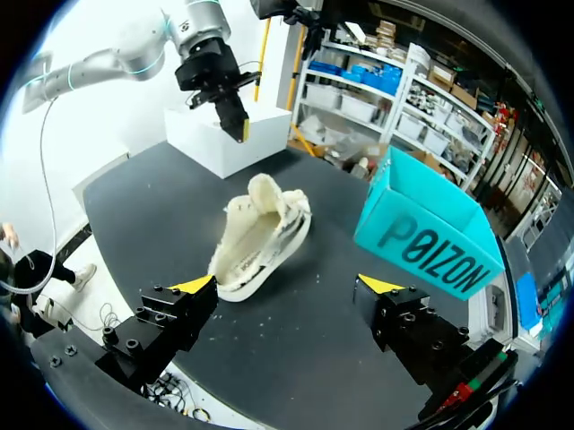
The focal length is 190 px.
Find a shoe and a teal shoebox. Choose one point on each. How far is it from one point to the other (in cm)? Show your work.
Shoe: at (261, 235), depth: about 32.8 cm
Teal shoebox: at (426, 236), depth: about 29.3 cm
Gap in the image plane: about 31.4 cm
Depth gap = 32.8 - 29.3 = 3.5 cm
Total distance = sqrt(gap in the image plane^2 + depth gap^2) = sqrt(31.4^2 + 3.5^2) = 31.6 cm
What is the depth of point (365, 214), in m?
0.391
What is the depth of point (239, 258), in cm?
30.1
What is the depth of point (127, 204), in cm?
36.0
